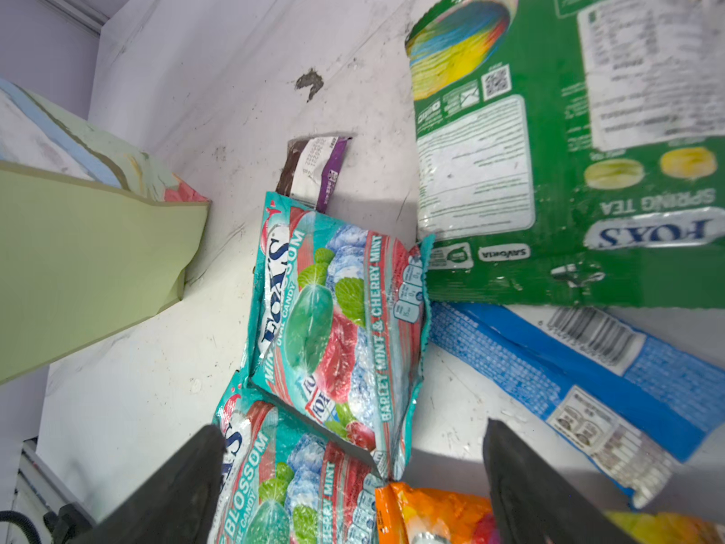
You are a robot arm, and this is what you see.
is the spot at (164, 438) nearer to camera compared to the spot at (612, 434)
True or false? false
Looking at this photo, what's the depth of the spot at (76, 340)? approximately 0.204 metres
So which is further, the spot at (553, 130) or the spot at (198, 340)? the spot at (198, 340)
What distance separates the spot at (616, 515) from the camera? approximately 0.128 metres
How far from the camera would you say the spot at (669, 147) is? approximately 0.120 metres
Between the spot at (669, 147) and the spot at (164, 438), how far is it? approximately 0.419 metres
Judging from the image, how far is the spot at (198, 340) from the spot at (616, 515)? approximately 0.312 metres
